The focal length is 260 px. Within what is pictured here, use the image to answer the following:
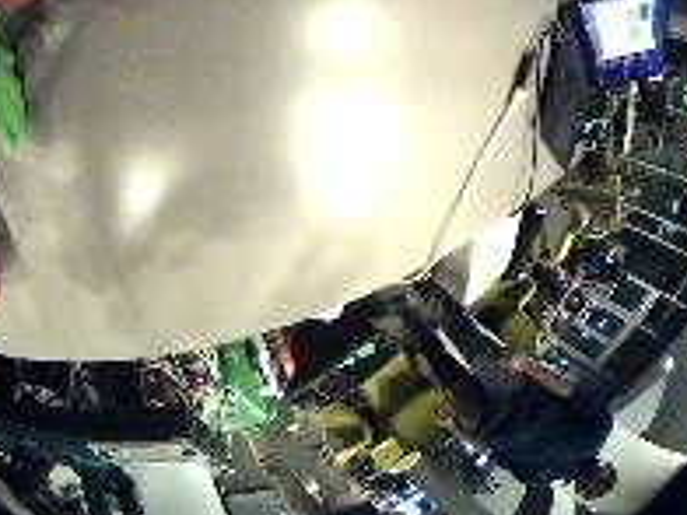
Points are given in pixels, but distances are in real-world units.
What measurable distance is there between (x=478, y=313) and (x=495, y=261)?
1.31m

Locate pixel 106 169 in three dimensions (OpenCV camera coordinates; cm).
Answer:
(-14.4, -3.9, 11.7)

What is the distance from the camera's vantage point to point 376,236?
10.68 inches

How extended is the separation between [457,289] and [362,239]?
60.01 inches

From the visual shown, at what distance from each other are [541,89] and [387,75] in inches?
13.83

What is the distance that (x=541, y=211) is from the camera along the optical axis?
2225mm

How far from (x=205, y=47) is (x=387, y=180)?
0.607ft

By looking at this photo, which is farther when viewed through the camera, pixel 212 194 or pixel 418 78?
pixel 418 78

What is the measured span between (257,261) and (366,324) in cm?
142.3

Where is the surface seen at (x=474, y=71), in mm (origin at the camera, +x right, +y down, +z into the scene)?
(150, -184, 217)

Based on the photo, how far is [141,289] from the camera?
177 millimetres

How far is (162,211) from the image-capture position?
0.15 m

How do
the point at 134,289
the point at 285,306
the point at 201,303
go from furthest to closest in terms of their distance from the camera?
the point at 285,306 → the point at 201,303 → the point at 134,289

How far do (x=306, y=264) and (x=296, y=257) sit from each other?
0.59 inches

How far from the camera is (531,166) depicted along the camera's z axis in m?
0.41

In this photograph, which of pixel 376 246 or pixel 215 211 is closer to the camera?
pixel 215 211

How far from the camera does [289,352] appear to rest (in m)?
1.20

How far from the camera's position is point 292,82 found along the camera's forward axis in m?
0.14

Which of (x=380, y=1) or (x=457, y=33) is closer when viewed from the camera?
(x=380, y=1)

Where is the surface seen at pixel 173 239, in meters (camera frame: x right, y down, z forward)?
(-0.118, -0.004, 0.167)

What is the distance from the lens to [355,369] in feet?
5.13

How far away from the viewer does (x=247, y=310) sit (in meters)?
0.24

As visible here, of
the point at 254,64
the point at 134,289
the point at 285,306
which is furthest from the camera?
the point at 285,306
